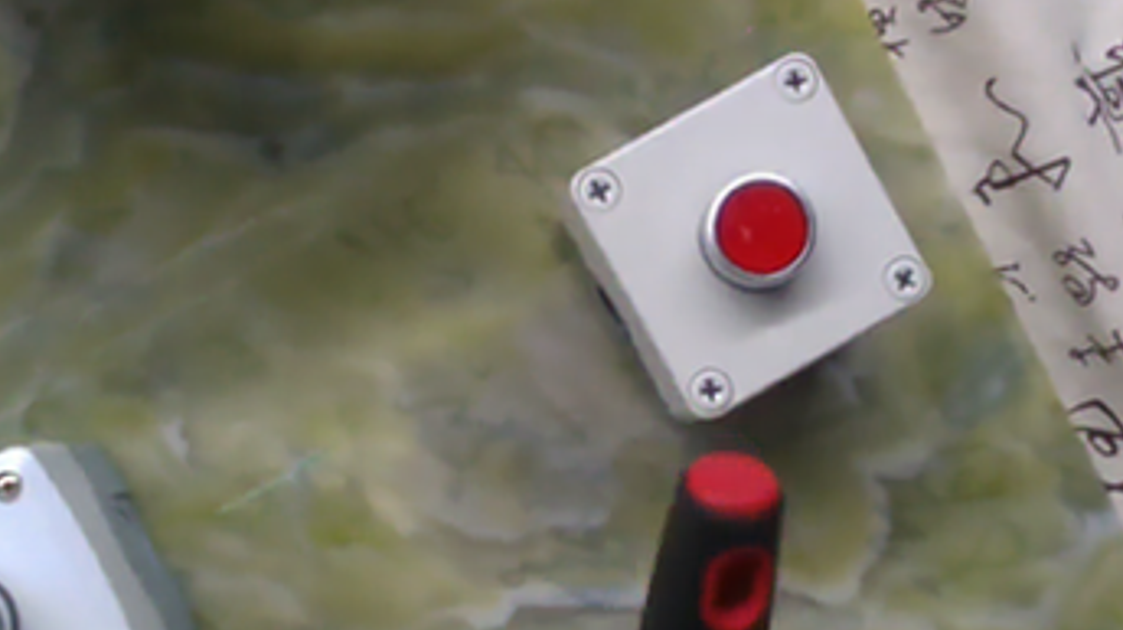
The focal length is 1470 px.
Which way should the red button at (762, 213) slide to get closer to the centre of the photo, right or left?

left

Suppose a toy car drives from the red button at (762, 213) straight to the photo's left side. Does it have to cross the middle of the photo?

yes

